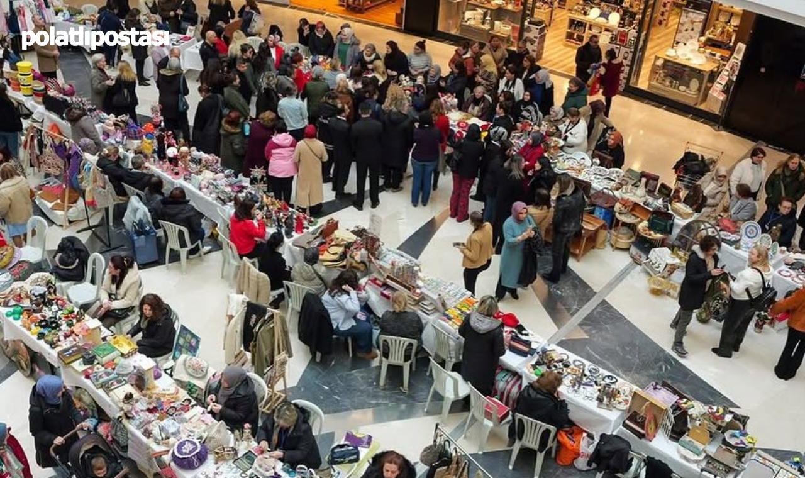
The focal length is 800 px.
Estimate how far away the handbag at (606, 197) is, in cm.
1070.3
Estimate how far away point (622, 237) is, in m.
10.63
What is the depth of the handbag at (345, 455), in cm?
647.3
